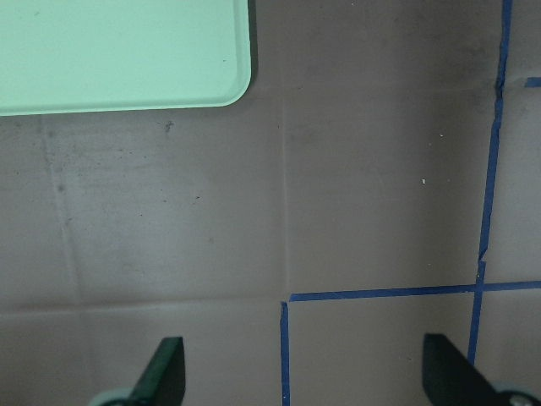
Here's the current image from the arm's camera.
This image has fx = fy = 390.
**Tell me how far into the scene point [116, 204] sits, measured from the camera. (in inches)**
17.1 in

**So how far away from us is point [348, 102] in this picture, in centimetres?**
41.5 cm

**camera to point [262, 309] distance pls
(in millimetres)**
474 mm

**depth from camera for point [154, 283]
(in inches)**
18.1 in

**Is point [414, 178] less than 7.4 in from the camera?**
nope

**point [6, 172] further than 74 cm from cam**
nope

